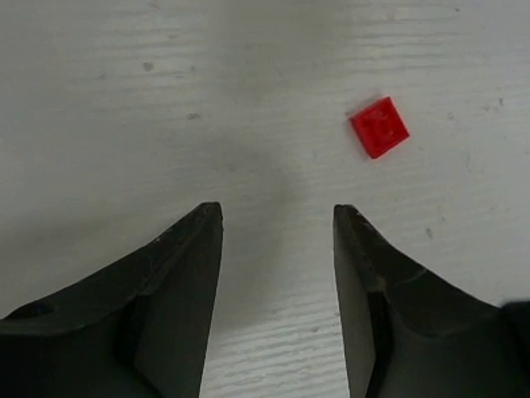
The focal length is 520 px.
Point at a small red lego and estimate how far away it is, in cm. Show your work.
Pixel: (379, 130)
Edge pixels: (369, 107), (391, 148)
Size in the image = √((391 − 369)² + (148 − 107)²) = 47 px
True size ≈ 1.6 cm
Distance from the camera = focal length × true size ÷ size in the image = 520 × 1.6 ÷ 47 = 17.7 cm
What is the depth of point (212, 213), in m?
0.14
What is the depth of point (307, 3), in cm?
17.4
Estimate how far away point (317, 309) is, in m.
0.17
